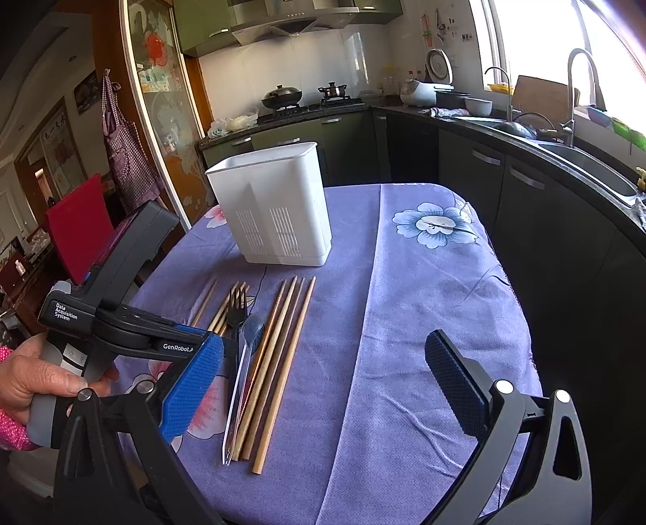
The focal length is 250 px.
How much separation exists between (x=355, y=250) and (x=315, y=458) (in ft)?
0.898

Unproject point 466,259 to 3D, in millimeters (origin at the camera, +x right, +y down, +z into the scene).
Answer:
(198, -10, 298)

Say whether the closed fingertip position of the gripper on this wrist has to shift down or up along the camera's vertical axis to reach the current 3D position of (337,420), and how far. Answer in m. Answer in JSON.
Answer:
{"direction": "down", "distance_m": 0.095}

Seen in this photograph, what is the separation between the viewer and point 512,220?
0.575 metres

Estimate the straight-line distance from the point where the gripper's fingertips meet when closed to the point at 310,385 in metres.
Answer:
0.115

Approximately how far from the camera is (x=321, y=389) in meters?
0.210

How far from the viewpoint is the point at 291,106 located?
1684 millimetres

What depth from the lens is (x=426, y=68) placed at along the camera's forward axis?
1.239 meters

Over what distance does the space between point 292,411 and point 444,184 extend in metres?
1.059

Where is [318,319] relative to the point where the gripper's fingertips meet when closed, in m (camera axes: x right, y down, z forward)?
(-0.004, 0.022, 0.146)

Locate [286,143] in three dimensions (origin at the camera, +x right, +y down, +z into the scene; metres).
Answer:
(-0.236, -0.829, 1.518)

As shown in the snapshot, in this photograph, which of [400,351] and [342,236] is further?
[342,236]

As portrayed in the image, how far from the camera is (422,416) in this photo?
17.0cm

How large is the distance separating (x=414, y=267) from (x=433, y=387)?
161 mm

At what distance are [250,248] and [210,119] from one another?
6.937 ft

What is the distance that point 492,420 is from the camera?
0.052 m

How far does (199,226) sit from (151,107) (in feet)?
3.643

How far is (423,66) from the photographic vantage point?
1.307 meters

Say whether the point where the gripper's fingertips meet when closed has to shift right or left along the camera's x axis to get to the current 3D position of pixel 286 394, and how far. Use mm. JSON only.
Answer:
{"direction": "left", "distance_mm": 34}

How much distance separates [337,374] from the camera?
0.718 ft

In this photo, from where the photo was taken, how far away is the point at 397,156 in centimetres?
135.6

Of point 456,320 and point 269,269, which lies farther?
point 269,269

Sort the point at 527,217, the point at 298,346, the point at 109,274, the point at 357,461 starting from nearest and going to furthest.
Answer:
1. the point at 109,274
2. the point at 357,461
3. the point at 298,346
4. the point at 527,217

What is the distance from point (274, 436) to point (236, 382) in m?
0.069

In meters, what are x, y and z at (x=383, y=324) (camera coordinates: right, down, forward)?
(0.066, 0.061, 0.252)

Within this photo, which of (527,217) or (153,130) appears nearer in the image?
(527,217)

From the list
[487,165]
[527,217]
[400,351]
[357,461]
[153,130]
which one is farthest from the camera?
[153,130]
